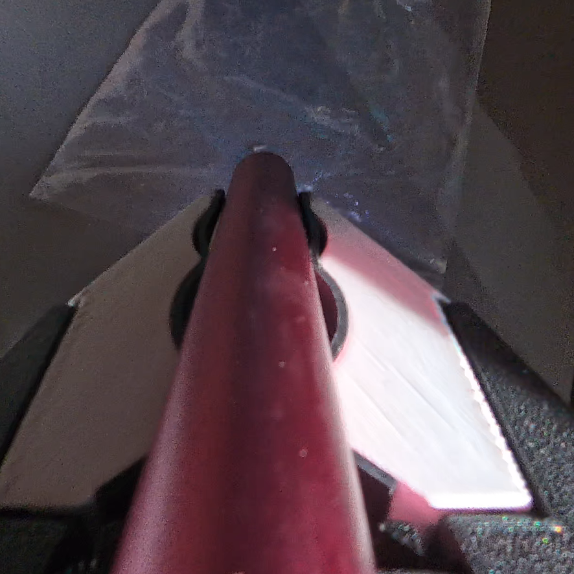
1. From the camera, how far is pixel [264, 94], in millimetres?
248 mm.
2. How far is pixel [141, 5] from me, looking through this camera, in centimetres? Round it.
27 cm.
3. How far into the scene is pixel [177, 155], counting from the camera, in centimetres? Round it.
23 cm.
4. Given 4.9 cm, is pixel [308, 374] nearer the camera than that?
No.
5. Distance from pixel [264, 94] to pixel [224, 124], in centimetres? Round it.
3 cm.
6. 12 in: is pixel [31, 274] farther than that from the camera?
No.
